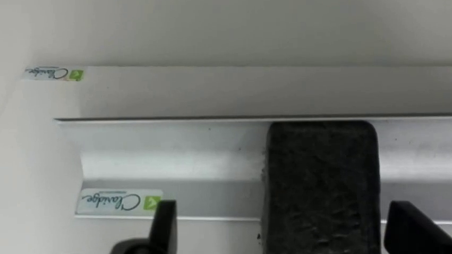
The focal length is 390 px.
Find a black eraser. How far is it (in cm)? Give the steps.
Pixel: (324, 212)
Opposite edges: (263, 212), (379, 212)
Span in the image = 379 - 263 = 116 px
Physical span ≈ 4.9 cm
Distance = focal length * physical span / span in the image = 390 * 4.9 / 116 = 16.5 cm
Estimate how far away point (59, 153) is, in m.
0.258
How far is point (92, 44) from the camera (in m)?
0.330
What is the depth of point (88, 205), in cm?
22.9
